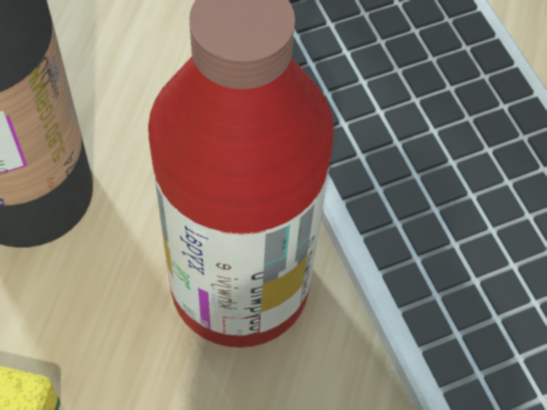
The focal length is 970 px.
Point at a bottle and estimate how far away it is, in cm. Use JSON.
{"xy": [240, 172], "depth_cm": 30.0}
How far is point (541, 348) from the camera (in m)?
0.407
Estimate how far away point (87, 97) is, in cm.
47.8
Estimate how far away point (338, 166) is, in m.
0.444
